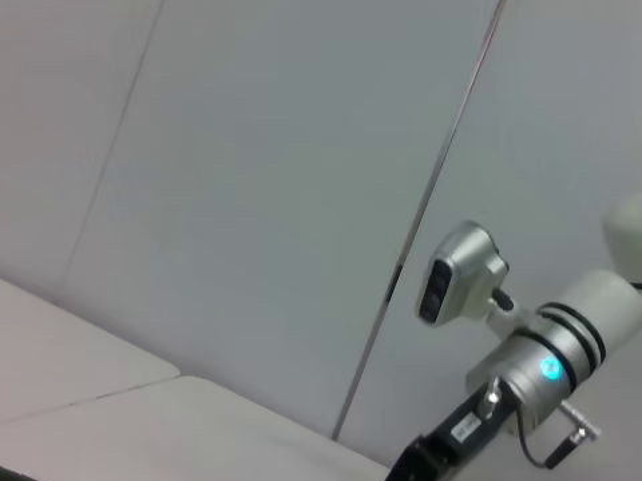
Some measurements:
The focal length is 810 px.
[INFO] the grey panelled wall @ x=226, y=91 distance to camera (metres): 0.901
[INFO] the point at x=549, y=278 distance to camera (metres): 0.800
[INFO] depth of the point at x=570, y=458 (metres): 0.794
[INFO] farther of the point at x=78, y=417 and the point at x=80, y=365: point at x=80, y=365
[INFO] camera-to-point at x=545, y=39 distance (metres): 0.802
